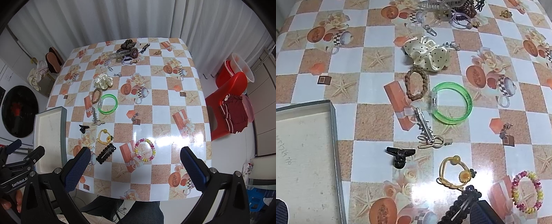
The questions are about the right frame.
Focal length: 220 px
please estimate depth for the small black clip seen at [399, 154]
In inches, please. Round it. 13 inches
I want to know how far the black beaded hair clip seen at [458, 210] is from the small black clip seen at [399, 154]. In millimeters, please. 126 millimeters
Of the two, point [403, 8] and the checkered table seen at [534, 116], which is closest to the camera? The checkered table seen at [534, 116]
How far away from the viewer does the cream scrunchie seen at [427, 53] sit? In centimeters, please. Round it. 39 centimeters
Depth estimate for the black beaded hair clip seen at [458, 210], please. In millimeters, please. 301 millimeters
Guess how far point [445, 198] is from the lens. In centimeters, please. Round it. 31 centimeters
